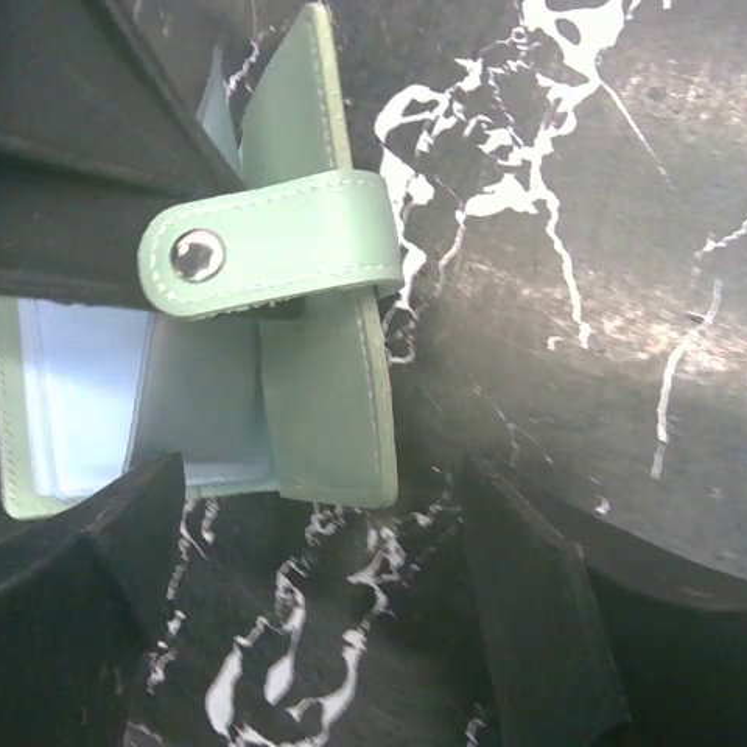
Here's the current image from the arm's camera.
What forward distance along the gripper's axis separates the fingertips from the sage-green folding wallet near column 231, row 265? (in meters)
0.013 metres.

I'm aiming for the sage-green folding wallet near column 231, row 265: left or right from here?
Left.

